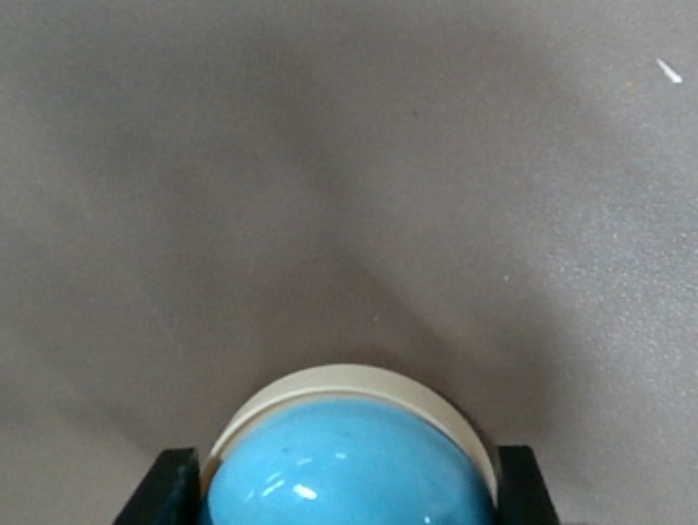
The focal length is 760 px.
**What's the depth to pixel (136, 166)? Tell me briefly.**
Somewhere near 0.164 m.

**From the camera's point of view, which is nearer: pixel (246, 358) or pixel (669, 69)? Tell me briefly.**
It's pixel (669, 69).

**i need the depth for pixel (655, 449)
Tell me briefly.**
The camera is 0.162 m from pixel (655, 449).

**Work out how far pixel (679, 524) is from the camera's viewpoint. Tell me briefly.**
Approximately 0.165 m.

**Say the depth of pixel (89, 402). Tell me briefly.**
Its depth is about 0.176 m.

